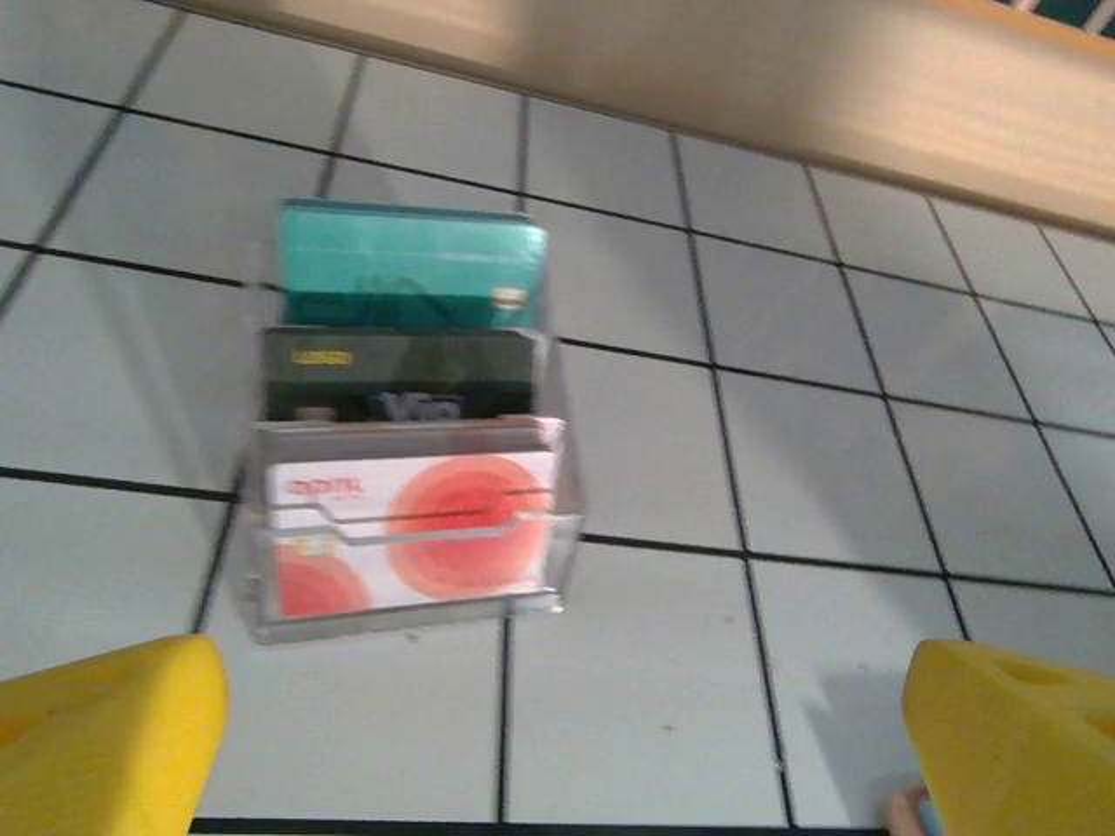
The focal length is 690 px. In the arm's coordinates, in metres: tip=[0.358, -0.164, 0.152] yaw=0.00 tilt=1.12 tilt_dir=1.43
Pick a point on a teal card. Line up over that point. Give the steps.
Teal card: pixel (410, 262)
Spot straight below the gripper: (425, 808)
Gap right in the image ≈ -0.032 m
Gap up in the image ≈ 0.158 m
Image right, in the arm's axes = (cos(yaw), sin(yaw)) = (cos(0.00), sin(0.00)) = (1.000, 0.000)
Image up, in the arm's axes = (-sin(yaw), cos(yaw)) = (0.000, 1.000)
Move = gap right * image right + gap up * image up = -0.032 * (1.000, 0.000) + 0.158 * (0.000, 1.000) = (-0.032, 0.158) m
Goal = tip + move = (0.358, -0.164) + (-0.032, 0.158) = (0.326, -0.006) m
Length of the move = sqrt((-0.032)^2 + 0.158^2) = 0.161 m
Lined up before the move (within 0.02 m)? 0.161 >= 0.02, so no
